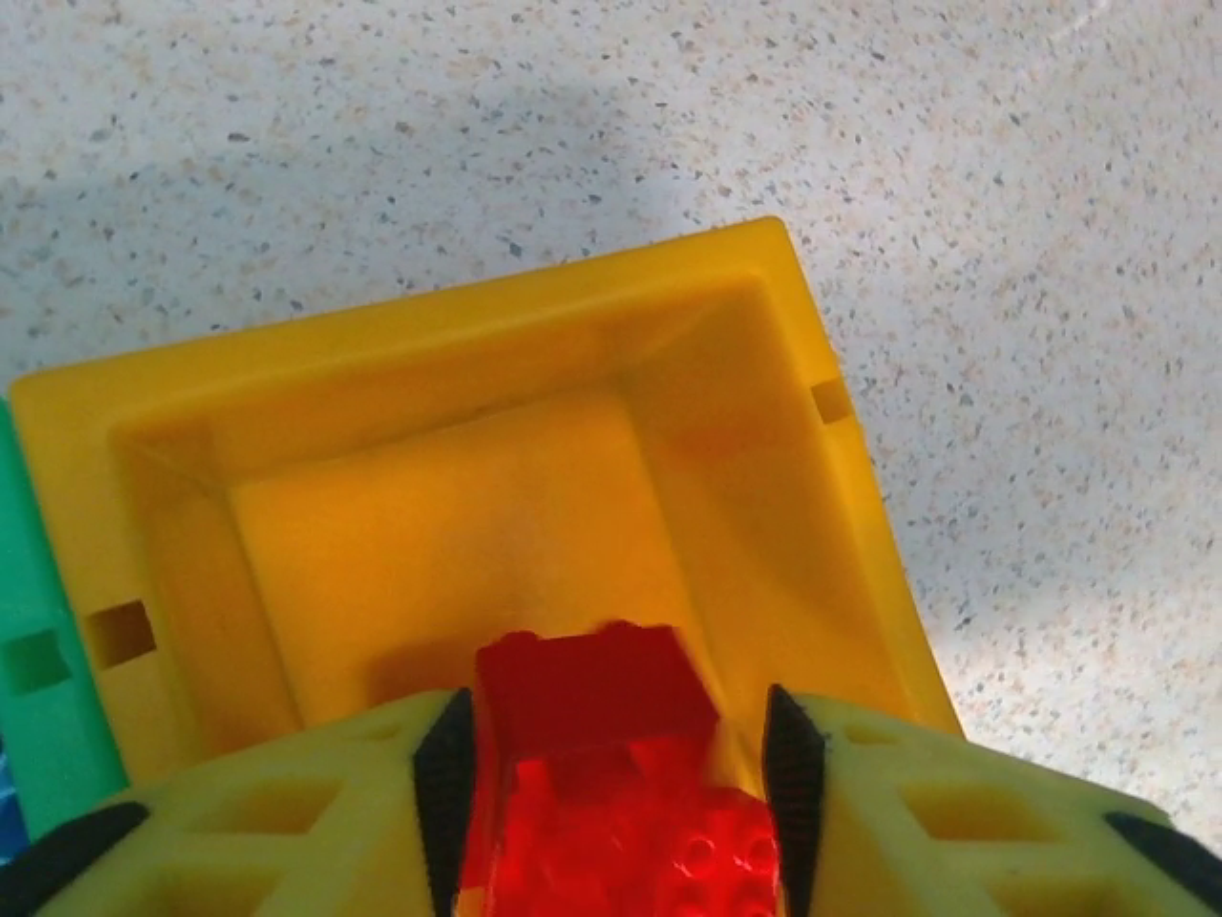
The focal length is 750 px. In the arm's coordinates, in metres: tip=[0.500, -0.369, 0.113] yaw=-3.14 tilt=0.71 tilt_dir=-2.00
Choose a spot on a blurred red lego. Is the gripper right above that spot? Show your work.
Blurred red lego: pixel (583, 698)
Where the gripper would land: (562, 697)
Gap right in the picture ≈ 0.004 m
Gap up in the picture ≈ -0.001 m
Picture right, in the arm's axes = (cos(yaw), sin(yaw)) = (cos(-3.14), sin(-3.14)) = (-1.000, -0.002)
Picture up, in the arm's axes = (-sin(yaw), cos(yaw)) = (0.002, -1.000)
Move = gap right × picture right + gap up × picture up = 0.004 × (-1.000, -0.002) + (-0.001) × (0.002, -1.000) = (-0.004, 0.001) m
Target = tip + move = (0.500, -0.369) + (-0.004, 0.001) = (0.496, -0.368) m
Distance to move = √((-0.004)² + 0.001²) = 0.004 m
Lined up (within 0.02 m)? 0.004 < 0.02, so yes
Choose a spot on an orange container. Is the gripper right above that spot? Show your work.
Orange container: pixel (480, 518)
Where the gripper would land: (562, 697)
Gap right in the picture ≈ -0.004 m
Gap up in the picture ≈ 0.033 m
Picture right, in the arm's axes = (cos(yaw), sin(yaw)) = (cos(-3.14), sin(-3.14)) = (-1.000, -0.002)
Picture up, in the arm's axes = (-sin(yaw), cos(yaw)) = (0.002, -1.000)
Move = gap right × picture right + gap up × picture up = -0.004 × (-1.000, -0.002) + 0.033 × (0.002, -1.000) = (0.004, -0.033) m
Target = tip + move = (0.500, -0.369) + (0.004, -0.033) = (0.504, -0.402) m
Distance to move = √(0.004² + (-0.033)²) = 0.033 m
Lined up (within 0.02 m)? 0.033 ≥ 0.02, so no
